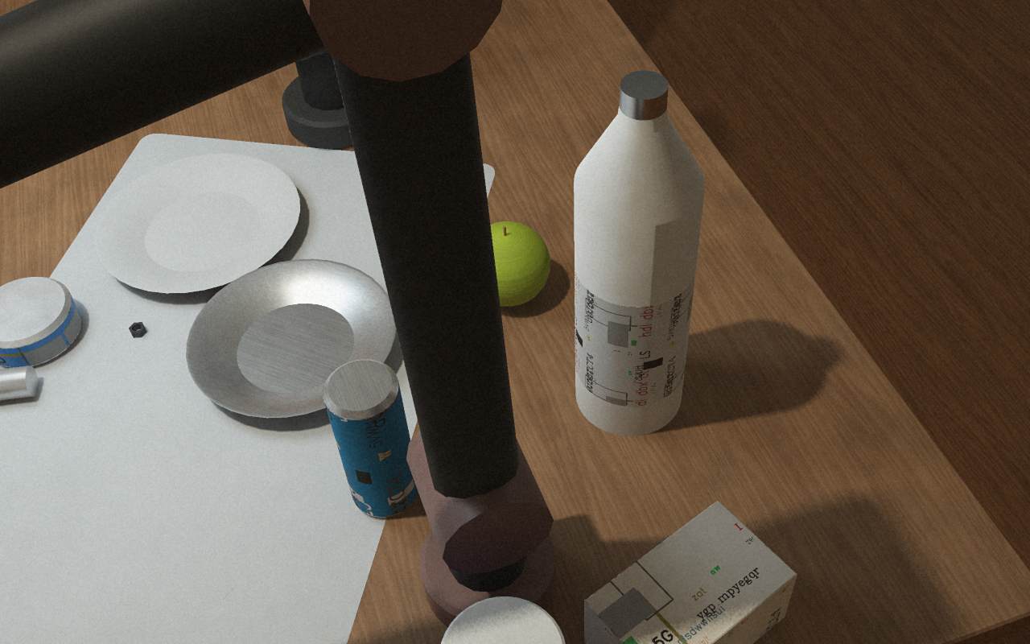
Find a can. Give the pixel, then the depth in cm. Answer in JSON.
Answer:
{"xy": [36, 321], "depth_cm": 93.9}

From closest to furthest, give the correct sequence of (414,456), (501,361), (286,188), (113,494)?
(501,361), (414,456), (113,494), (286,188)

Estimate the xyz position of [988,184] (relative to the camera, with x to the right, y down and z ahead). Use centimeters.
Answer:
(95.7, -27.7, 218.0)

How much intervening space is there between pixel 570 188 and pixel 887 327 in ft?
3.524

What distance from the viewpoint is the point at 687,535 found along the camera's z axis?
2.421ft

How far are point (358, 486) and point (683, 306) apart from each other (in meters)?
0.274

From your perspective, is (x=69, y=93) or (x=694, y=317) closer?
(x=69, y=93)

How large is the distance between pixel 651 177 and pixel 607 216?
3.9 cm

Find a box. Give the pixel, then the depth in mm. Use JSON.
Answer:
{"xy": [694, 588], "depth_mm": 711}

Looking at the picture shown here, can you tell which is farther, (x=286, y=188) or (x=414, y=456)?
(x=286, y=188)

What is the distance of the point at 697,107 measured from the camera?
2.391m

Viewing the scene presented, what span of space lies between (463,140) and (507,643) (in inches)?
12.16

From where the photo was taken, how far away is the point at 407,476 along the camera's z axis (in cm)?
80.9

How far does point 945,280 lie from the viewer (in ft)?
6.601

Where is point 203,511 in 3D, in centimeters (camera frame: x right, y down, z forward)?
(-24.4, 14.8, 84.3)

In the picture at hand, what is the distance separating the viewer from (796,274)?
982 mm

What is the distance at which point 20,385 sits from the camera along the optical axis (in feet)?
2.985

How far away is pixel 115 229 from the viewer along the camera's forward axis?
104.4cm

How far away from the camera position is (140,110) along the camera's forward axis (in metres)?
0.401
